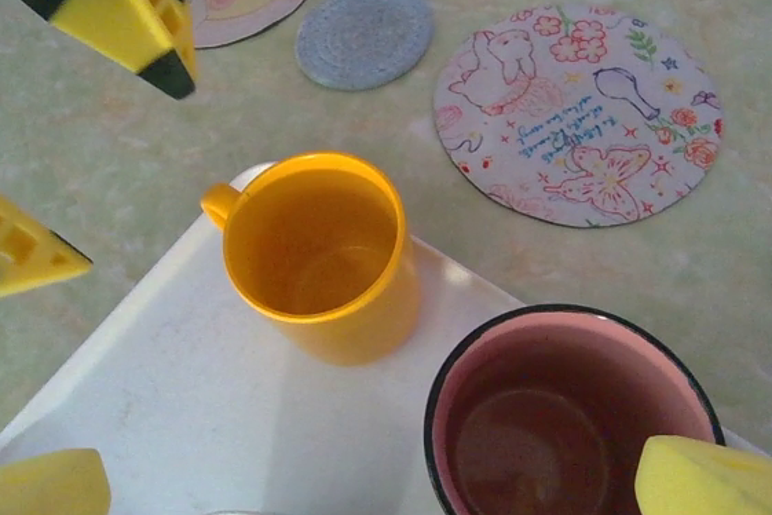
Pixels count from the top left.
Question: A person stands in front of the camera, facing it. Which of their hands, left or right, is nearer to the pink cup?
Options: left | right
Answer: left

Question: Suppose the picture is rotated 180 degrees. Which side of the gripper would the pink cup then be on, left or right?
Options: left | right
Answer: left

